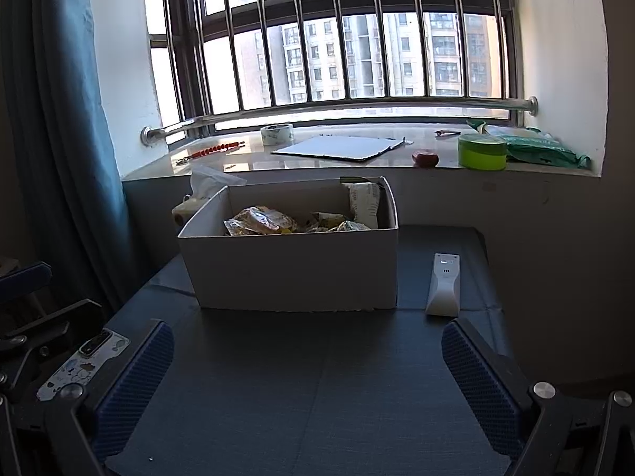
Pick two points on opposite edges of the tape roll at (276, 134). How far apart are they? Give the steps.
Real size ≈ 9.3 cm
Edge pixels: (261, 136), (292, 132)
Apparent size = √((292 - 261)² + (136 - 132)²) = 31 px
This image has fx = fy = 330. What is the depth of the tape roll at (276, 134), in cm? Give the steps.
Depth = focal length × real size / apparent size = 330 × 9.3 / 31 = 99.0 cm
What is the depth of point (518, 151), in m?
0.558
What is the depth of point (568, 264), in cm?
55.3
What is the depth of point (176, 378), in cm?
33.8
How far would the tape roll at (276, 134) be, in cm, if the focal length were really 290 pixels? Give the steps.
Depth = focal length × real size / apparent size = 290 × 9.3 / 31 = 87.0 cm
